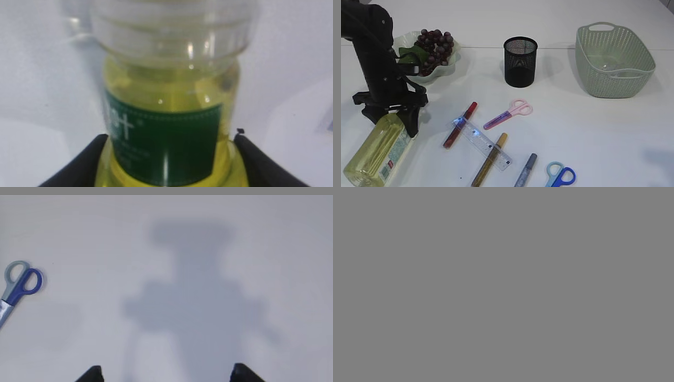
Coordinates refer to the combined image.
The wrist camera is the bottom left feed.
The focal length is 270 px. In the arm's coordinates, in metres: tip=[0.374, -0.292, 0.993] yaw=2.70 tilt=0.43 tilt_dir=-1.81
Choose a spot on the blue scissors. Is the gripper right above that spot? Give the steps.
Blue scissors: at (13, 294)
Going straight down, the gripper lands at: (177, 335)
Gap right in the picture ≈ -0.206 m
Gap up in the picture ≈ 0.052 m
Picture right, in the arm's axes = (cos(yaw), sin(yaw)) = (cos(2.70), sin(2.70)) = (-0.904, 0.427)
Picture up, in the arm's axes = (-sin(yaw), cos(yaw)) = (-0.427, -0.904)
Move = gap right × picture right + gap up × picture up = -0.206 × (-0.904, 0.427) + 0.052 × (-0.427, -0.904) = (0.164, -0.135) m
Target = tip + move = (0.374, -0.292) + (0.164, -0.135) = (0.538, -0.427) m
Length of the move = √(0.164² + (-0.135)²) = 0.212 m
Lined up (within 0.02 m)? 0.212 ≥ 0.02, so no
